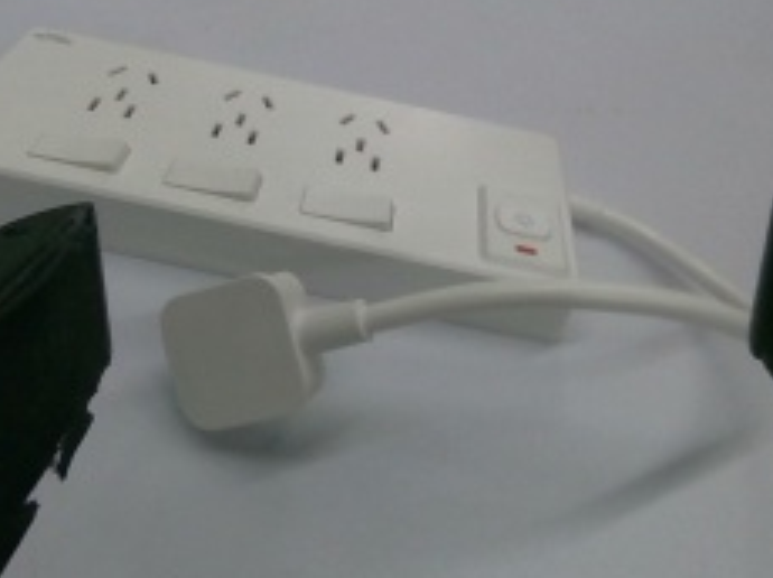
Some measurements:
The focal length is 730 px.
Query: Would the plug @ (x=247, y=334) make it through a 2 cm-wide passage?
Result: no
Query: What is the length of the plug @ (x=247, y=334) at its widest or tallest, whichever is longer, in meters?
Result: 0.051
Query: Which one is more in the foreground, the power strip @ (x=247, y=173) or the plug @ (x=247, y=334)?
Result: plug
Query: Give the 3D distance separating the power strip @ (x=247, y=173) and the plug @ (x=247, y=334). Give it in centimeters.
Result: 7.0
